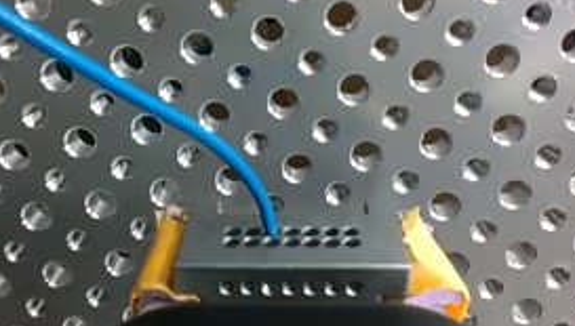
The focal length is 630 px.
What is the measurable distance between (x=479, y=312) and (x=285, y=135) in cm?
8.4

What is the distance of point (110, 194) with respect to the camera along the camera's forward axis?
19.0 centimetres

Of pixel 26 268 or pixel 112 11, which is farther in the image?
pixel 26 268

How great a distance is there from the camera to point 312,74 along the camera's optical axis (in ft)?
0.574

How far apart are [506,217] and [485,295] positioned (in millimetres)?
27

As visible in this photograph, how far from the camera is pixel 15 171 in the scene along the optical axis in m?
0.186

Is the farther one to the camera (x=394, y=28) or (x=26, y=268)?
(x=26, y=268)

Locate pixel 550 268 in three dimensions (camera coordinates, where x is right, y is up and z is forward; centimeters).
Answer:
(8.0, -3.2, 19.5)

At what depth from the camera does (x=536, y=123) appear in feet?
0.588

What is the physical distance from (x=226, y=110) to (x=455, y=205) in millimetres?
74

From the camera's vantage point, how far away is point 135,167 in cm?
18.5

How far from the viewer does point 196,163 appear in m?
0.184

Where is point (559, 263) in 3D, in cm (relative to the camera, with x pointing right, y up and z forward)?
(8.2, -3.1, 19.4)

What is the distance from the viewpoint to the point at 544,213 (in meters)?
0.189

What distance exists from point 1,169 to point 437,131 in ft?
0.421

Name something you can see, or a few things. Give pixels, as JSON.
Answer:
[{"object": "dark connector", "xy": [293, 259]}, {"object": "blue cable", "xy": [28, 36]}]

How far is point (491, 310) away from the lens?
0.201m
